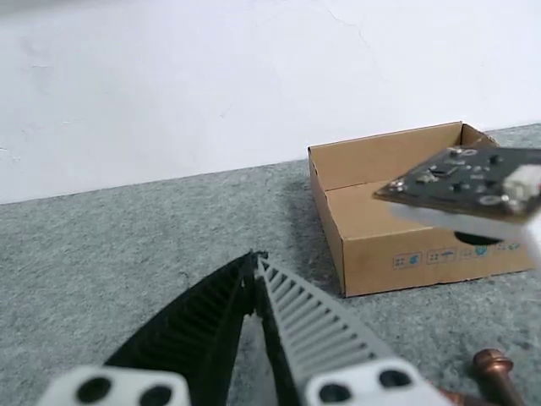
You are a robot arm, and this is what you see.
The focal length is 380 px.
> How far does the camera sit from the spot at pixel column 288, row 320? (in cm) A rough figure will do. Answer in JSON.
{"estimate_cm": 10}
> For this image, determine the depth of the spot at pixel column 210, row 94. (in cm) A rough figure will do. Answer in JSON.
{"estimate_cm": 43}
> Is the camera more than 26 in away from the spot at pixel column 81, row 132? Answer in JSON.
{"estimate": false}
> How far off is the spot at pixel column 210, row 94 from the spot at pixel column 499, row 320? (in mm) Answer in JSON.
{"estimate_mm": 340}
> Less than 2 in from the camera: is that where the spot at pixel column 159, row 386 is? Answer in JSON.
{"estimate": false}
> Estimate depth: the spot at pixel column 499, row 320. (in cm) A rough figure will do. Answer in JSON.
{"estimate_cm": 24}
